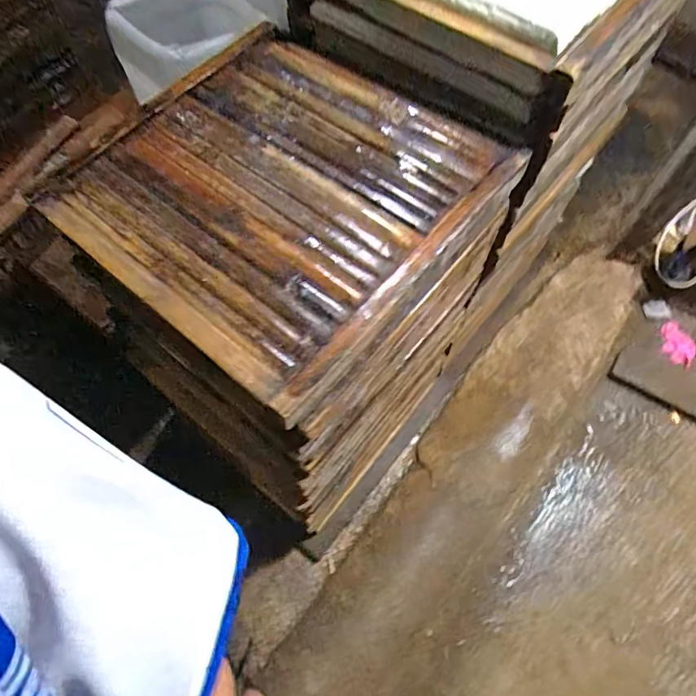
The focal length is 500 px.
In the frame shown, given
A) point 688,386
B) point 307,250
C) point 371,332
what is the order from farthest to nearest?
point 688,386, point 307,250, point 371,332

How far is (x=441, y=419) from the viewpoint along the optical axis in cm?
148.1

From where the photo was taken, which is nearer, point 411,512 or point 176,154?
point 176,154

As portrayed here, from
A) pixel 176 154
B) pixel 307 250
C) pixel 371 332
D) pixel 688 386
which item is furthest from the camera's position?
pixel 688 386

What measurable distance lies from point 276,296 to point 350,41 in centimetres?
67.1

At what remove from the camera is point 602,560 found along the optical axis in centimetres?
127.6

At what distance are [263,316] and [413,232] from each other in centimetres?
24.3

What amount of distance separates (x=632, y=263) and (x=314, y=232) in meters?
1.222

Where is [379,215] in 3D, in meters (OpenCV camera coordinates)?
(0.046, -0.195, 0.743)

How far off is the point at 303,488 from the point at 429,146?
61.9 cm

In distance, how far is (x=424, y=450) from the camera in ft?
4.677

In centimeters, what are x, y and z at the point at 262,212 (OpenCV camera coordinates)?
(-12.9, -20.4, 75.7)

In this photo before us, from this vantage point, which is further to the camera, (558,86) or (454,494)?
(454,494)

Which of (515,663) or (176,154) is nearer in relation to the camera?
(176,154)

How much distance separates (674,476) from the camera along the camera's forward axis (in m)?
1.376

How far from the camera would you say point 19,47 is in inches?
75.57

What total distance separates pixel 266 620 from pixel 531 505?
0.740 m

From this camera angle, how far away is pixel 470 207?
0.708 meters

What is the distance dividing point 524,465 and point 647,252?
740 millimetres

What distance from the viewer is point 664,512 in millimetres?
1337

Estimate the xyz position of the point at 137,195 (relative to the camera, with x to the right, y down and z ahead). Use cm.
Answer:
(-33.2, -24.1, 79.3)

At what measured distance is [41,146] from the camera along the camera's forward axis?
137.8cm

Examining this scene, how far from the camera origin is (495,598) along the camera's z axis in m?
1.240
